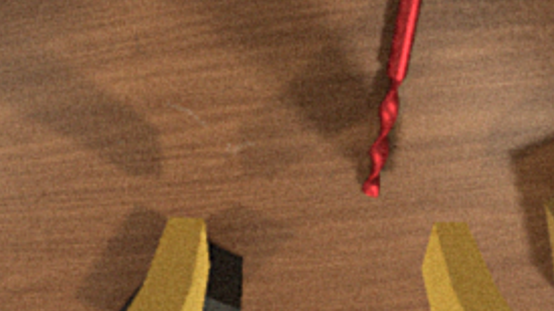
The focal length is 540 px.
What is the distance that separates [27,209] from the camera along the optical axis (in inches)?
6.84

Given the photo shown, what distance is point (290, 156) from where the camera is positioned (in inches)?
6.35

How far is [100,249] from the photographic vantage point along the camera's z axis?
18.6 cm

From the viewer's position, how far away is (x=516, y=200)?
0.176 m

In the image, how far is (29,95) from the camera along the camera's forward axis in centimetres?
14.6
